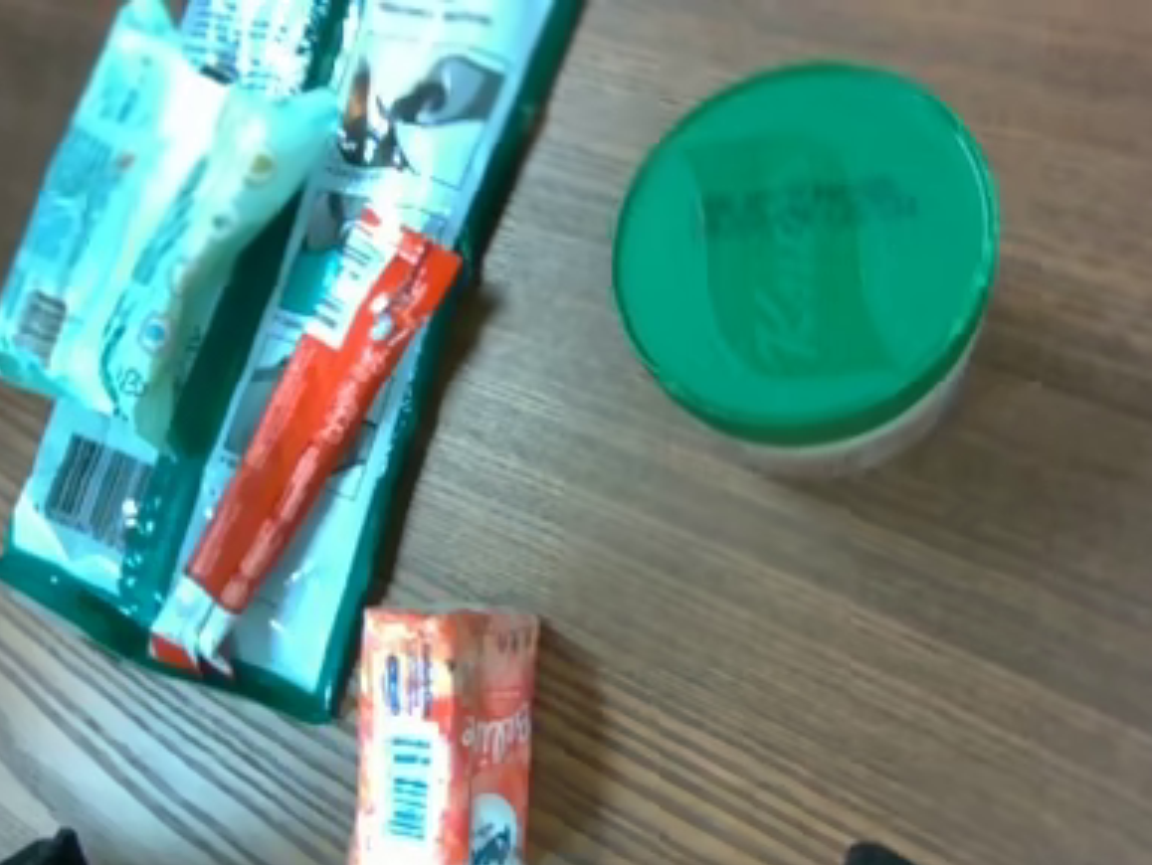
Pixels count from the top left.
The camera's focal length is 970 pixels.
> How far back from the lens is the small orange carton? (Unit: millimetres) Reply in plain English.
Depth: 225 mm.
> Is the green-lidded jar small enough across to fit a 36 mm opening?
nope
